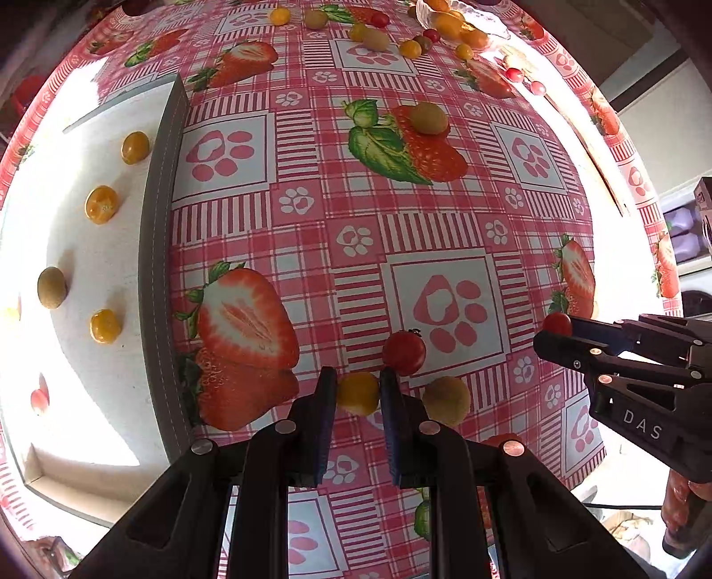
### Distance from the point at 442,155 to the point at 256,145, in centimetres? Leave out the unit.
12.6

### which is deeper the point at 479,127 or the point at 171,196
point at 479,127

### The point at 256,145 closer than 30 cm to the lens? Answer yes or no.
Yes.

